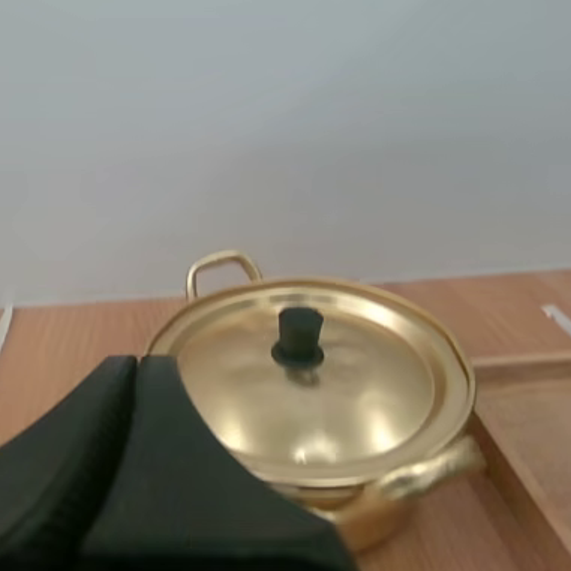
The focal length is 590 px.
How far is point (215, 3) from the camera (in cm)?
42.2
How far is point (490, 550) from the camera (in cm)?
28.2
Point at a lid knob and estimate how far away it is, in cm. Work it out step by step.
Pixel: (297, 349)
Edge pixels: (297, 307), (297, 367)
Size in pixels = 367 - 307 = 60 px
True size ≈ 3.1 cm
Distance = focal length × true size / size in pixels = 590 × 3.1 / 60 = 30.5 cm
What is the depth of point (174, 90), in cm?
44.8
